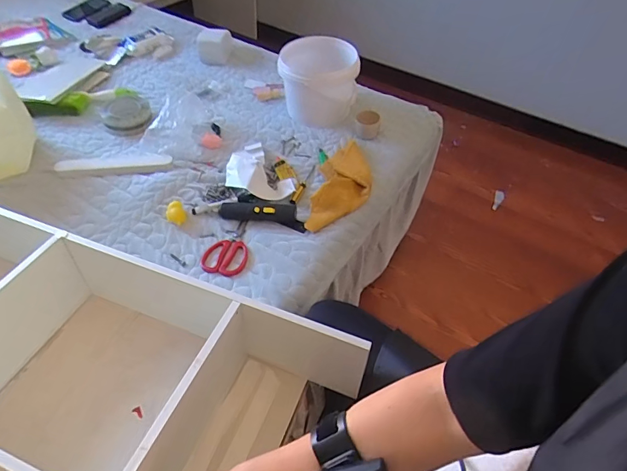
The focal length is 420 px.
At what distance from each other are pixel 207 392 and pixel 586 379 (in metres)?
0.522

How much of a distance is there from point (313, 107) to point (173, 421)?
2.646ft

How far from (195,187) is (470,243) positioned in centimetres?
96.9

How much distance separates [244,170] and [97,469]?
0.587m

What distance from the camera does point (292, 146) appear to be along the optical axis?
3.494 feet

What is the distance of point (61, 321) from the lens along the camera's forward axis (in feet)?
2.214

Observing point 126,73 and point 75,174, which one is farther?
point 126,73

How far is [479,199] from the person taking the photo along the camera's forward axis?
1664 millimetres

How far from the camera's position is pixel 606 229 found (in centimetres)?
158.9

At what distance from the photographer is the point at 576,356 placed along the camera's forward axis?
260mm

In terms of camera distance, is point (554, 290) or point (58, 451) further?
point (554, 290)

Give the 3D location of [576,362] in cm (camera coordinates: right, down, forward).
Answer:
(16.1, 7.8, 25.9)

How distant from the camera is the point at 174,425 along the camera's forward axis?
60.6 cm

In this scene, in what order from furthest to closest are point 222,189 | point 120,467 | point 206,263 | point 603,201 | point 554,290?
point 603,201 → point 554,290 → point 222,189 → point 206,263 → point 120,467

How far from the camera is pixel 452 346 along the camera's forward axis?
122.3cm

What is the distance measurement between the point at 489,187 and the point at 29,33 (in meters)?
1.692

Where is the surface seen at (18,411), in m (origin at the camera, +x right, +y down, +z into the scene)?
(-0.415, 0.247, 0.596)

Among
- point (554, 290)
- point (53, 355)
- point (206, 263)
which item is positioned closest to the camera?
point (53, 355)

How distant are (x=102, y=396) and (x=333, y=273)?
44.3 cm

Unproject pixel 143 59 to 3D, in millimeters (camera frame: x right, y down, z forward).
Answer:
(-528, -545, 1319)

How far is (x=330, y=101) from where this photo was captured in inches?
41.79

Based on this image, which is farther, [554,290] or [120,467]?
[554,290]

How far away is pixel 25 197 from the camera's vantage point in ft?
2.864
